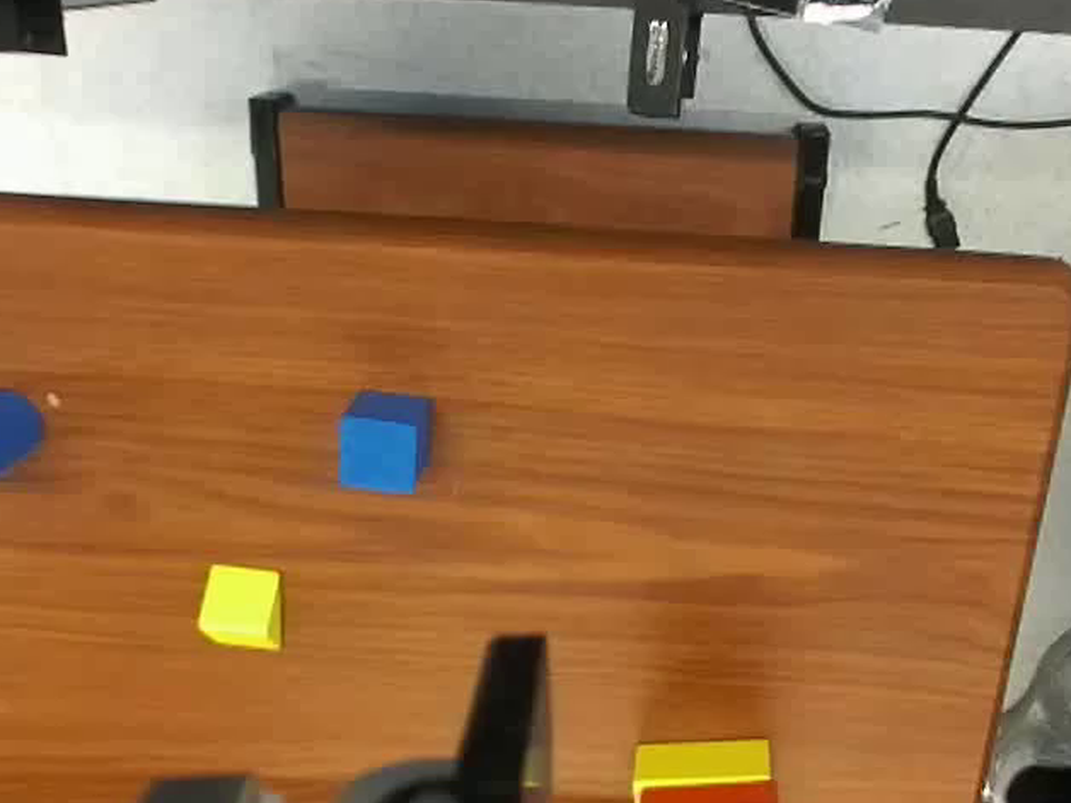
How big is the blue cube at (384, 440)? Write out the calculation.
Actual size ≈ 3.8 cm
Opposite edges: (379, 492), (389, 394)
Apparent size = √((389 - 379)² + (492 - 394)²) = 99 px
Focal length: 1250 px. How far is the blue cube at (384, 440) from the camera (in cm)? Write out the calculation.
Distance = focal length · actual size / apparent size = 1250 · 3.8 / 99 = 48.0 cm
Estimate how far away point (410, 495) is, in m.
0.527
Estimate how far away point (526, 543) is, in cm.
53.6
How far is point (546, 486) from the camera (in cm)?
52.3
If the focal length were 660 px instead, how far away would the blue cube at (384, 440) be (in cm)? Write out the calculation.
Distance = focal length · actual size / apparent size = 660 · 3.8 / 99 = 25.3 cm
